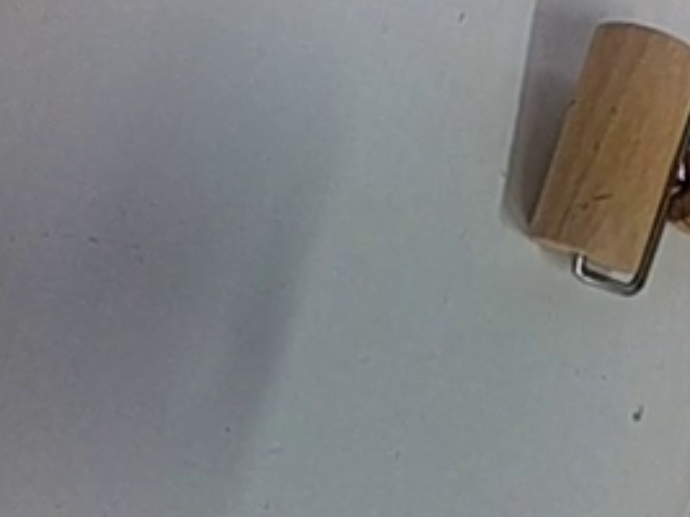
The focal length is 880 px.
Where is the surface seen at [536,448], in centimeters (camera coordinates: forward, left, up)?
(22.8, -5.1, -5.1)

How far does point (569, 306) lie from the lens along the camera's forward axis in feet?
0.78

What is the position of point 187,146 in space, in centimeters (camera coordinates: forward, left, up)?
(20.0, 3.7, 2.6)

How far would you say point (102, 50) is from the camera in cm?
19.4

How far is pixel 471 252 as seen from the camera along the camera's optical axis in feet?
0.74

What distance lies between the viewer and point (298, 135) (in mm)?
211

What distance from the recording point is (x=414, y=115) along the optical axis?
0.22 m

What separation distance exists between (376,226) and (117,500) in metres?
0.09

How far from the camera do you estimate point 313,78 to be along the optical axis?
8.42 inches

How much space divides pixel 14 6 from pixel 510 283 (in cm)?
14.2

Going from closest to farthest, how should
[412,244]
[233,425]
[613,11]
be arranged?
1. [233,425]
2. [412,244]
3. [613,11]

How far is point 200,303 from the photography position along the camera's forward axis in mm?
198

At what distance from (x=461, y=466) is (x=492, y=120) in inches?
3.63

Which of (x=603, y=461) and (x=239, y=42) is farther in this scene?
(x=603, y=461)

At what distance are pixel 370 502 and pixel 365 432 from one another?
0.02 m

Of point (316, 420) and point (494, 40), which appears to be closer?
point (316, 420)

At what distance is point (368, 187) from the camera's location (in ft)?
0.71

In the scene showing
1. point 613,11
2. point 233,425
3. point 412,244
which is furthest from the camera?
point 613,11

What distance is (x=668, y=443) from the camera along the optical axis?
0.807 ft

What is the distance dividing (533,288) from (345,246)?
55mm

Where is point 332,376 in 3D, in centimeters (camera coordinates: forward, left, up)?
(20.8, 0.3, -2.8)

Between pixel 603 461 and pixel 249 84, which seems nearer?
pixel 249 84

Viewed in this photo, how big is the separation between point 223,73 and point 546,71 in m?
0.09
